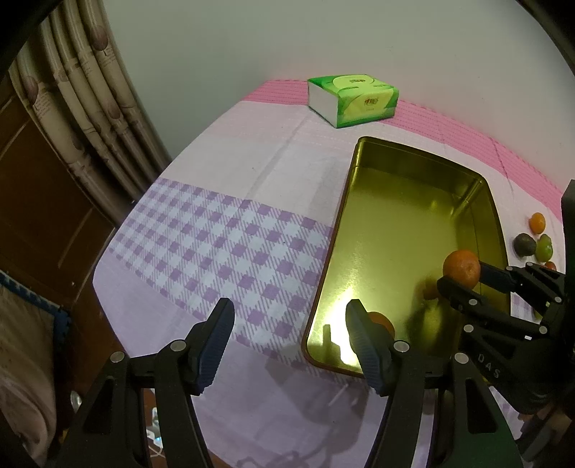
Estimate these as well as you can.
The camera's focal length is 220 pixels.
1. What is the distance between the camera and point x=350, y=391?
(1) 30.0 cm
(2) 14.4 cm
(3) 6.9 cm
(2) 14.4 cm
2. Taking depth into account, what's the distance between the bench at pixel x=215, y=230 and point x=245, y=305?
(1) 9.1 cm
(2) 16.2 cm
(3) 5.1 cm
(1) 9.1 cm
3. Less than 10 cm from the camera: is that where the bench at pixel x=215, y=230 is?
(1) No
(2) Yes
(1) No
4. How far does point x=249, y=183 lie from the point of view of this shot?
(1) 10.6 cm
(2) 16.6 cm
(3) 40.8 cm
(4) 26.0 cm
(4) 26.0 cm
